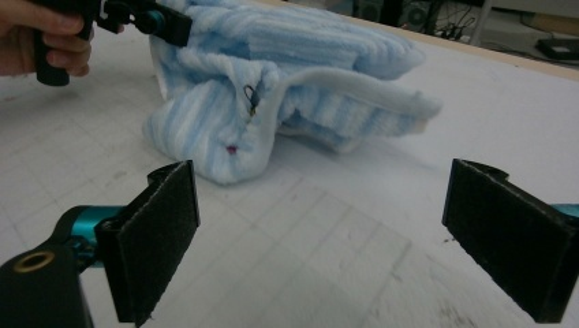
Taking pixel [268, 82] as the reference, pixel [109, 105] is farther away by 8.6 cm.
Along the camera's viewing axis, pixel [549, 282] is 6.0 cm out.
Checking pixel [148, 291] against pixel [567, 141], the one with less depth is pixel [148, 291].
